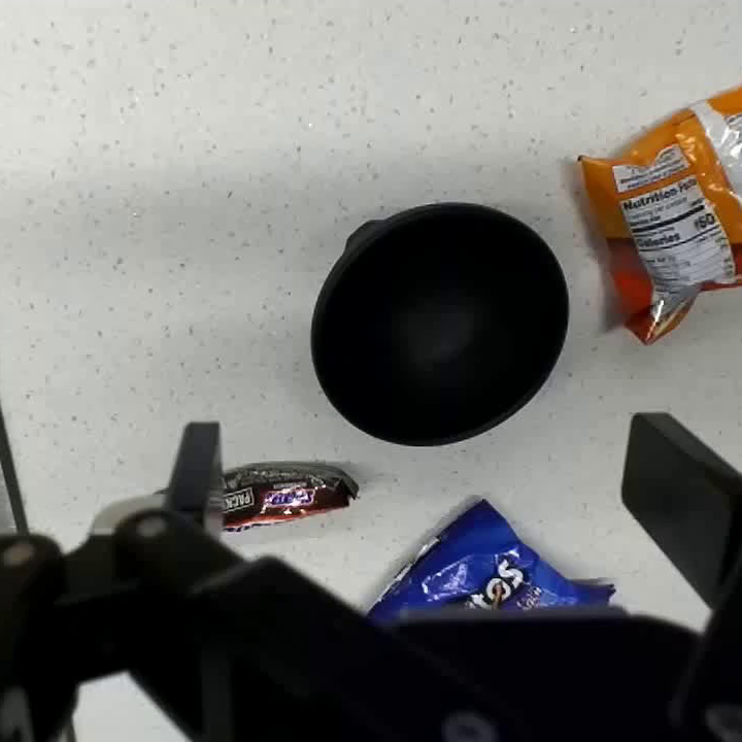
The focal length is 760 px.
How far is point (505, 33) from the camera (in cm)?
34.0
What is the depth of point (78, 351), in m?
0.390
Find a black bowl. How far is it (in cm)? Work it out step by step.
Pixel: (440, 325)
Edge pixels: (311, 325), (567, 325)
Apparent size = 567 - 311 = 256 px
Physical size ≈ 11.9 cm
Distance from the camera = focal length * physical size / apparent size = 760 * 11.9 / 256 = 35.3 cm
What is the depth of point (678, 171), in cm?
34.7
